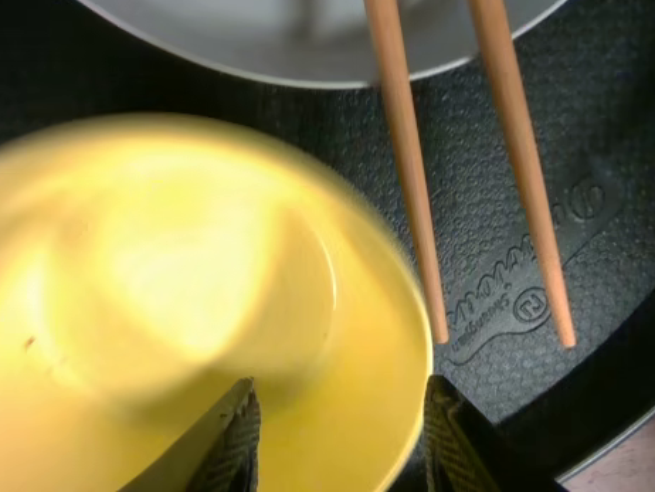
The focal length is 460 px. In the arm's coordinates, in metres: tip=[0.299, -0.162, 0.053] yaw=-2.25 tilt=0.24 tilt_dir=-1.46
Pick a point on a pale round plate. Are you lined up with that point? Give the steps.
Pale round plate: at (245, 23)
Spot straight below the gripper: (314, 295)
Offset right in the image ≈ -0.018 m
Offset up in the image ≈ 0.079 m
Image right, in the arm's axes = (cos(yaw), sin(yaw)) = (cos(-2.25), sin(-2.25)) = (-0.628, -0.778)
Image up, in the arm's axes = (-sin(yaw), cos(yaw)) = (0.778, -0.628)
Move = offset right · image right + offset up · image up = -0.018 · (-0.628, -0.778) + 0.079 · (0.778, -0.628) = (0.073, -0.036) m
Target = tip + move = (0.299, -0.162) + (0.073, -0.036) = (0.372, -0.198) m
Distance to move = √(0.073² + (-0.036)²) = 0.081 m
Lined up (within 0.02 m)? 0.081 ≥ 0.02, so no
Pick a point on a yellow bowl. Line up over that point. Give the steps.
Yellow bowl: at (146, 308)
Spot straight below the gripper: (314, 295)
Offset right in the image ≈ -0.051 m
Offset up in the image ≈ -0.002 m
Image right, in the arm's axes = (cos(yaw), sin(yaw)) = (cos(-2.25), sin(-2.25)) = (-0.628, -0.778)
Image up, in the arm's axes = (-sin(yaw), cos(yaw)) = (0.778, -0.628)
Move = offset right · image right + offset up · image up = -0.051 · (-0.628, -0.778) + (-0.002) · (0.778, -0.628) = (0.030, 0.041) m
Target = tip + move = (0.299, -0.162) + (0.030, 0.041) = (0.329, -0.121) m
Distance to move = √(0.030² + 0.041²) = 0.051 m
Lined up already (within 0.02 m)? 0.051 ≥ 0.02, so no
